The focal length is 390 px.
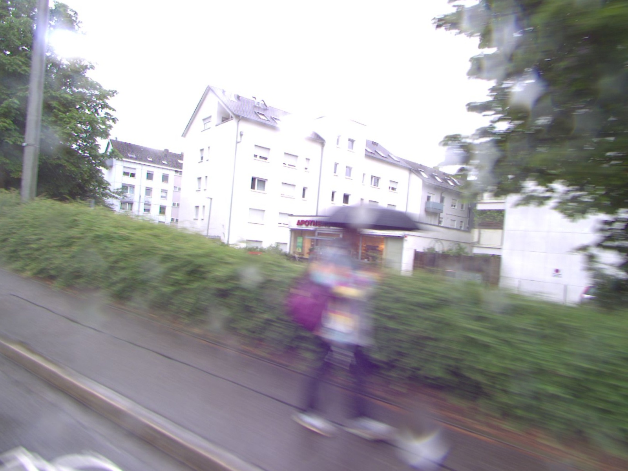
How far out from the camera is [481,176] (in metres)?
7.13

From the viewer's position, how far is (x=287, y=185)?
3896 centimetres

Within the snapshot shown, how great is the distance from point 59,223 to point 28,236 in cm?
78

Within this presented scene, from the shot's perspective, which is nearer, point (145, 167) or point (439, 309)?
point (439, 309)

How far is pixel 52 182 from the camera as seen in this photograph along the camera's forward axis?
22.6 meters

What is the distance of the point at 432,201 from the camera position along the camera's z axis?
4914 cm

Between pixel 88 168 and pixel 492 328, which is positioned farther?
pixel 88 168

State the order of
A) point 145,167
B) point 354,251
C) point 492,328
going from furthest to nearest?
point 145,167 > point 492,328 > point 354,251

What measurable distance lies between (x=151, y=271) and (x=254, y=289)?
1976 millimetres

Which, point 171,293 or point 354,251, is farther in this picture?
point 171,293

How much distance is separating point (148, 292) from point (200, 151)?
1483 inches

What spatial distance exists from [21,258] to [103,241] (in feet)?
8.47

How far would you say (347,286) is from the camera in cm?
265

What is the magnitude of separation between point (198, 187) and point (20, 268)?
114ft

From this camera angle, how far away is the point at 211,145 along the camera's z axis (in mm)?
38532

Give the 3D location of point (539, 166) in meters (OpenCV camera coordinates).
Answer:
(2.56, -0.76, 4.38)

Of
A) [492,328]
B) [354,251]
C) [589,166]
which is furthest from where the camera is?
[589,166]

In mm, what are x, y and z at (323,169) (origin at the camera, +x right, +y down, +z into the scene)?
(961, -6682, 40968)

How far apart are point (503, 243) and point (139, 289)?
22487mm

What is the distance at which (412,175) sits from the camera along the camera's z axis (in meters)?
50.4

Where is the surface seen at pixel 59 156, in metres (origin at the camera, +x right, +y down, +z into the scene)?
(-13.81, -4.13, 21.35)

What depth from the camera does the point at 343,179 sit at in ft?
136

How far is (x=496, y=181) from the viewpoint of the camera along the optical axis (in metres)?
7.32
